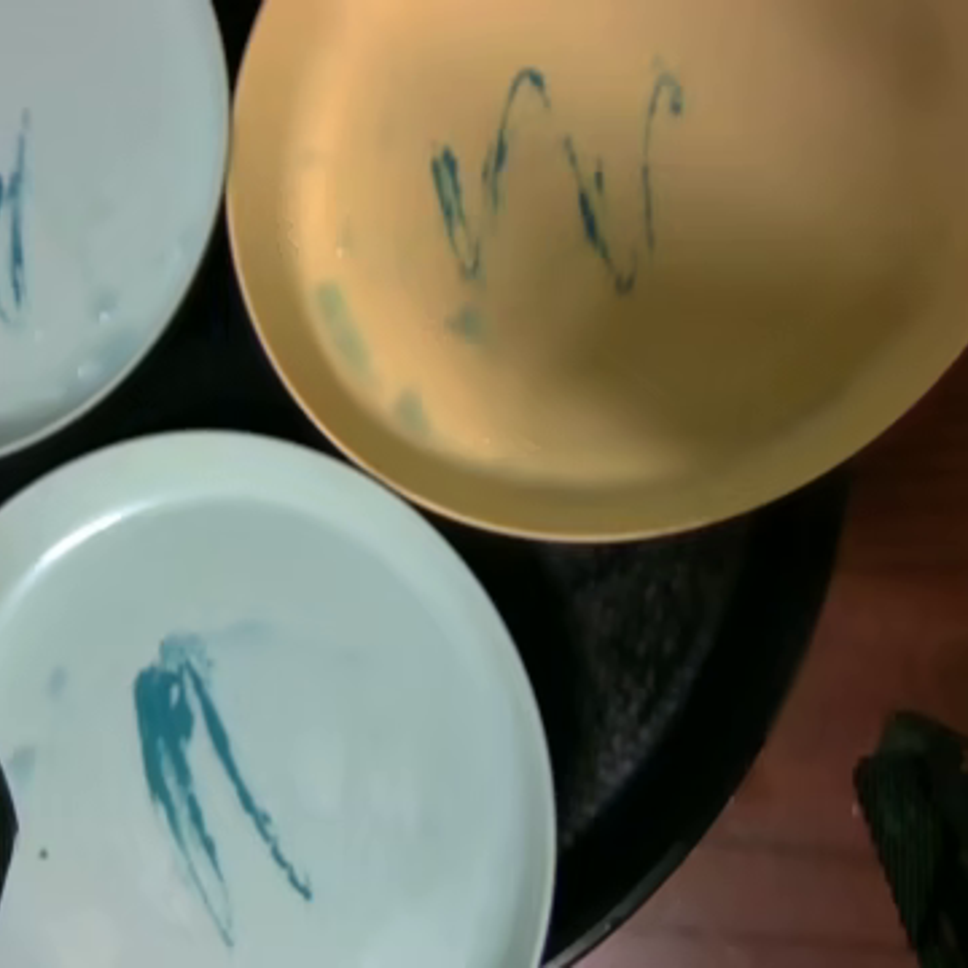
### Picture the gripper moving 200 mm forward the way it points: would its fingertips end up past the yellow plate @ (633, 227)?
Yes

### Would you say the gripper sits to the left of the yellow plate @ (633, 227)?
Yes

